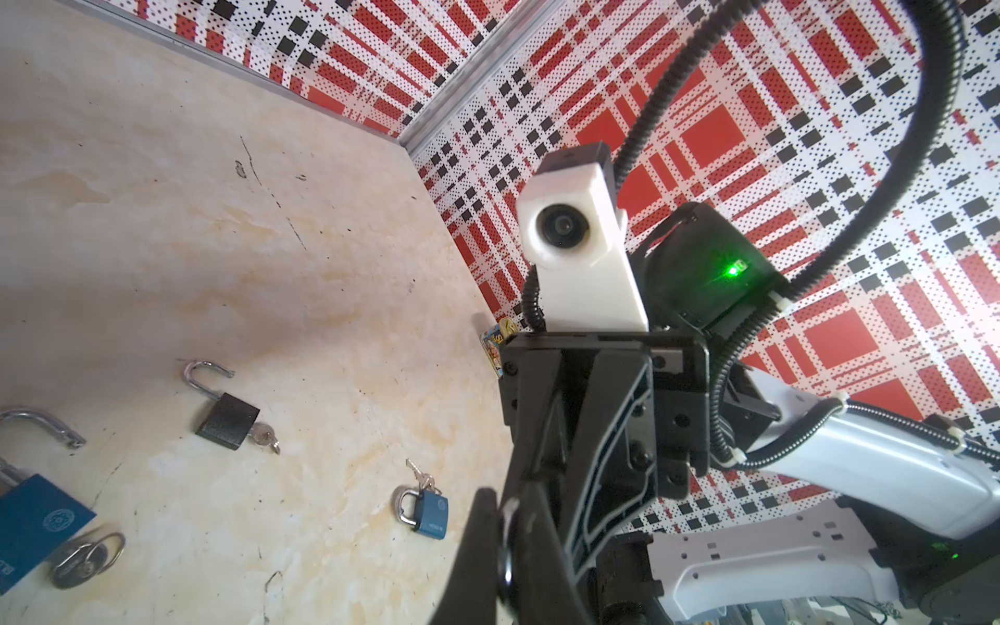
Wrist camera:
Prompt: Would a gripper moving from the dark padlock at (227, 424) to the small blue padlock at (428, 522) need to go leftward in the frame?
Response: no

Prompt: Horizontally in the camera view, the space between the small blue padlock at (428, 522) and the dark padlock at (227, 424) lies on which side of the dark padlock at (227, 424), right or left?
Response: right

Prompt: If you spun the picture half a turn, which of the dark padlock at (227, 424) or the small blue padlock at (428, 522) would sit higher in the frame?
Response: the small blue padlock

